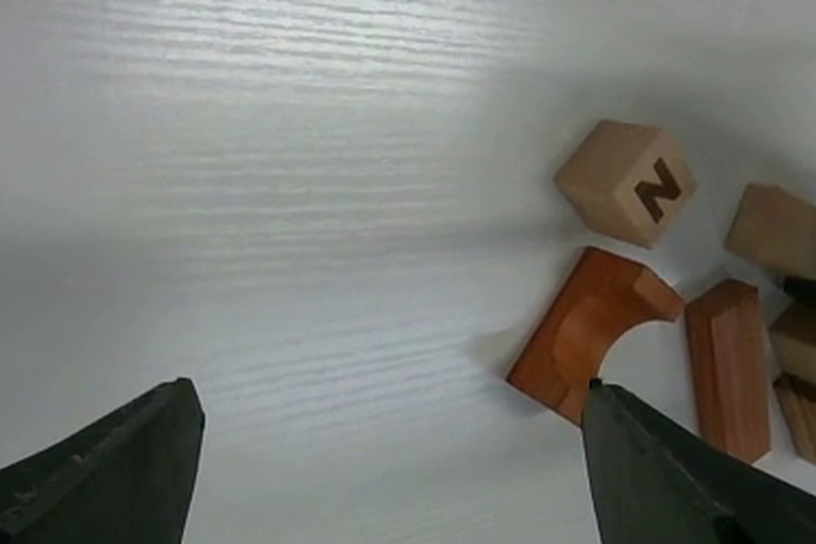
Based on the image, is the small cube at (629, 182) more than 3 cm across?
yes
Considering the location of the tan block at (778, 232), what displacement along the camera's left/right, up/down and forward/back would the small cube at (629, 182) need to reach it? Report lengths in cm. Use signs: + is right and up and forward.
7.9, -1.1, 7.1
